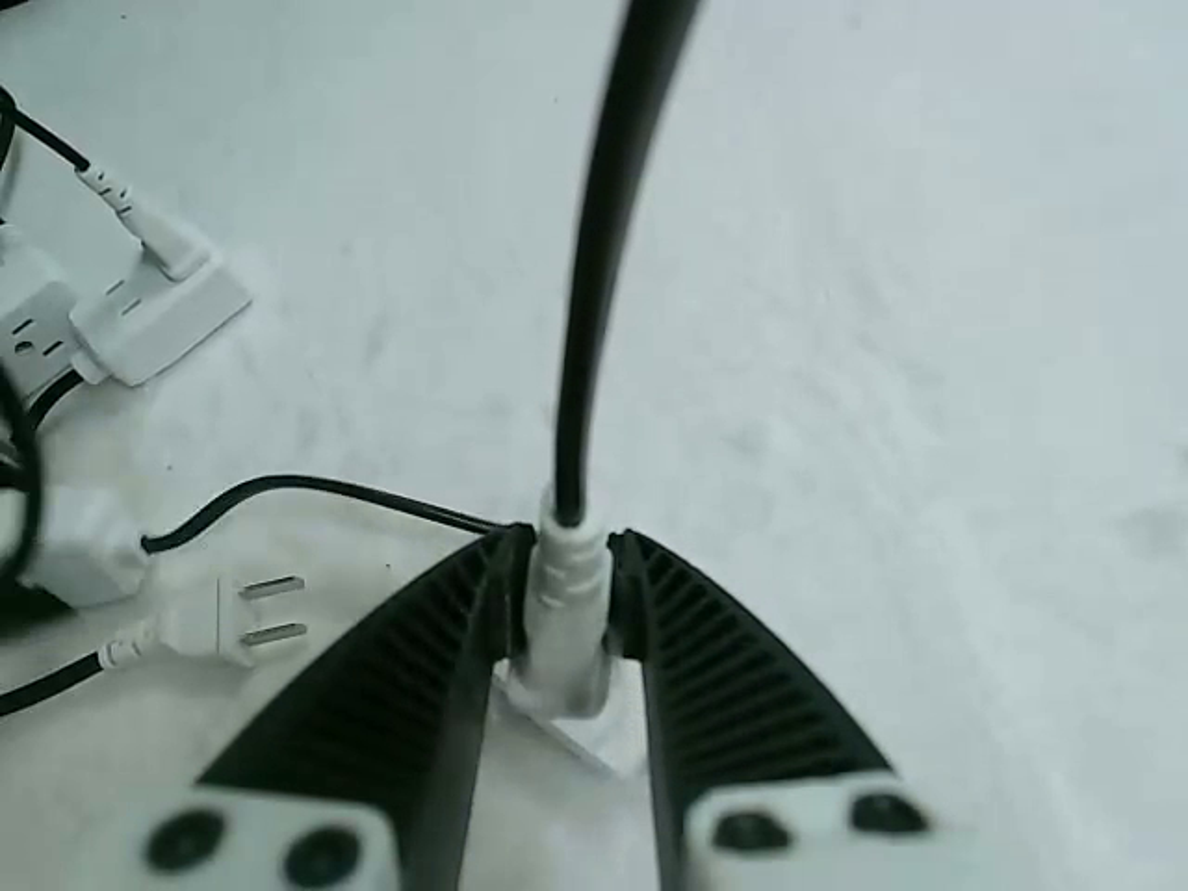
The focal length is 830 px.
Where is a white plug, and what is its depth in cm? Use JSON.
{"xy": [561, 615], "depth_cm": 12.7}
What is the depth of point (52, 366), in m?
0.265
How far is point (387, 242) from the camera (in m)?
0.271
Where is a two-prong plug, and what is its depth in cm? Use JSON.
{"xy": [225, 622], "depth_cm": 21.6}
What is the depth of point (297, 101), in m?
0.311
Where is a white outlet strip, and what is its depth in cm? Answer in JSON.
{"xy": [158, 312], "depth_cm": 24.9}
